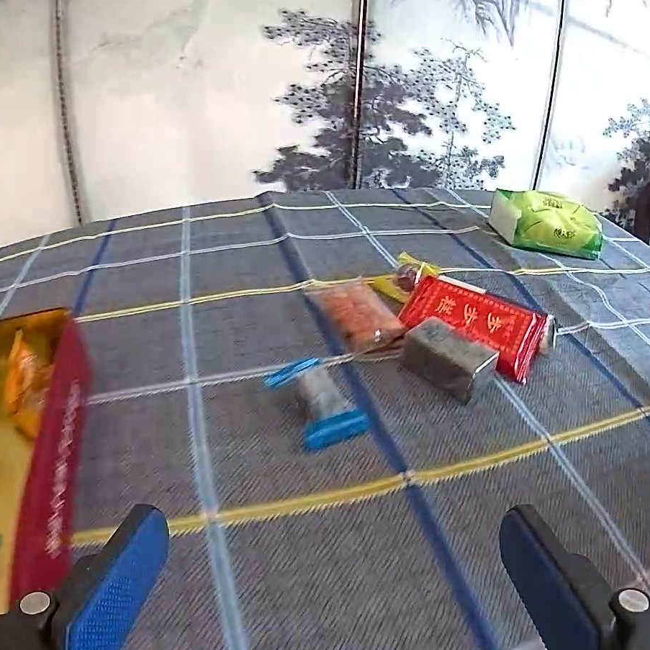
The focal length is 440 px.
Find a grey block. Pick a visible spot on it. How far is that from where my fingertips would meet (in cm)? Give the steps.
Where the fingertips would meet: at (334, 501), depth ≈ 13.1 cm
Grey block: at (450, 358), depth ≈ 28.0 cm
Ahead = object depth − fingertip depth = 28.0 − 13.1 = 14.9 cm
Right of the fingertips ≈ 7.5 cm
Down from the fingertips ≈ -5.3 cm
Total distance = √(ahead² + right² + down²) = √(14.9² + 7.5² + (-5.3)²) = 17.5 cm
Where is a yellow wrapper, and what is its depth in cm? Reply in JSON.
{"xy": [407, 275], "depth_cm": 37.9}
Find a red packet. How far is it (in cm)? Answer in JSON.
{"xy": [475, 322], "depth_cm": 32.6}
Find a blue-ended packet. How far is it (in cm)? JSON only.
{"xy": [320, 401], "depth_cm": 26.1}
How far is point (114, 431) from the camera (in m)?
0.25
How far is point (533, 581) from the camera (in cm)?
8.6
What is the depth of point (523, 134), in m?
0.82
